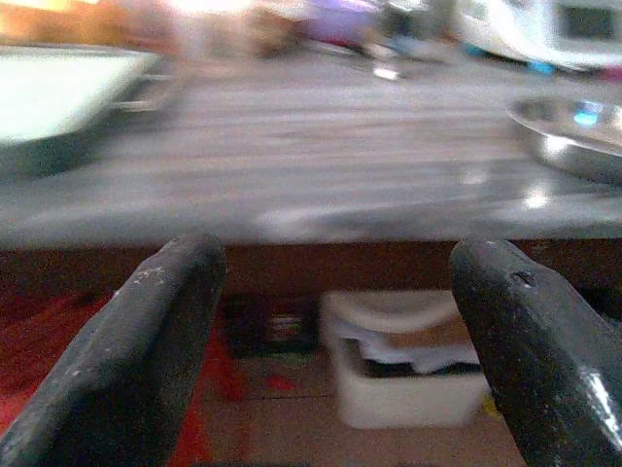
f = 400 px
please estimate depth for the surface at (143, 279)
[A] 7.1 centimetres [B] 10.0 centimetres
[A]
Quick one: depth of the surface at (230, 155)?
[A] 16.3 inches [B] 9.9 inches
[B]
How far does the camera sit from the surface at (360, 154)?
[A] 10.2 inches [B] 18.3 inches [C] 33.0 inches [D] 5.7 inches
[A]
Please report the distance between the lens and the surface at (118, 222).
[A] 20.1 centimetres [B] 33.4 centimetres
[A]
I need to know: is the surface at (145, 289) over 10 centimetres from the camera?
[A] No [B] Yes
[A]
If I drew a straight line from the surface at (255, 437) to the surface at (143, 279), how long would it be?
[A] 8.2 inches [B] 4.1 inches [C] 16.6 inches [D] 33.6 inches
[D]
